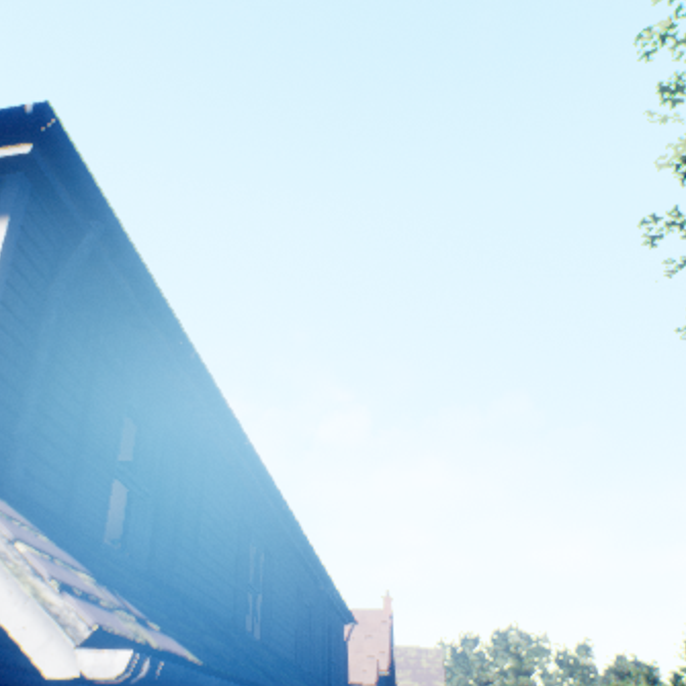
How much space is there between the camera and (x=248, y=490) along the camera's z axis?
10.5 meters

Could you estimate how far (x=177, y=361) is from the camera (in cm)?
717

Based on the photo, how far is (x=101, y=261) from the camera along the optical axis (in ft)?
18.7

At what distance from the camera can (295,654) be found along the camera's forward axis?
1320 cm

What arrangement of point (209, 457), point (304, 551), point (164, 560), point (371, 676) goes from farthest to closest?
point (371, 676) > point (304, 551) > point (209, 457) > point (164, 560)

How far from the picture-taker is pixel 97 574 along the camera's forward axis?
13.1 feet

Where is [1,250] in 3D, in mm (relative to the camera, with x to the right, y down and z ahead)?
(-2388, -621, 4441)

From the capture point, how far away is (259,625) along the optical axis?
10.5m

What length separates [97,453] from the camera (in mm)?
5449

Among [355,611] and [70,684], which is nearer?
[70,684]

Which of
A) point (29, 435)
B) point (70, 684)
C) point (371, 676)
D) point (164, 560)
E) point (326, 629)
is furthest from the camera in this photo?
point (371, 676)

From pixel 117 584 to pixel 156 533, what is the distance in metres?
2.33

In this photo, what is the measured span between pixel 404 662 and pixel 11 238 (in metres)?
59.7

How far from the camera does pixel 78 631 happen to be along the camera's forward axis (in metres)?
2.79

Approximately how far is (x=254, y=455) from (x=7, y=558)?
6471 millimetres

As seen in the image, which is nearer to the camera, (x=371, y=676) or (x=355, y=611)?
(x=371, y=676)

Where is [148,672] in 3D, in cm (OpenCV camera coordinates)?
(-94, 159, 290)

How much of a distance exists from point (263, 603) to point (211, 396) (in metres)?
4.85

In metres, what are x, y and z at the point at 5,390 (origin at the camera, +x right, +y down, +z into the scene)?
(-2.35, 0.34, 4.31)

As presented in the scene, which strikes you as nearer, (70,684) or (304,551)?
(70,684)

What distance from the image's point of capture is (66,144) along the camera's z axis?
4.73 metres

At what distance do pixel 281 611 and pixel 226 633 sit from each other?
5380 mm

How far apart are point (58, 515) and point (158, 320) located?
2.31 m
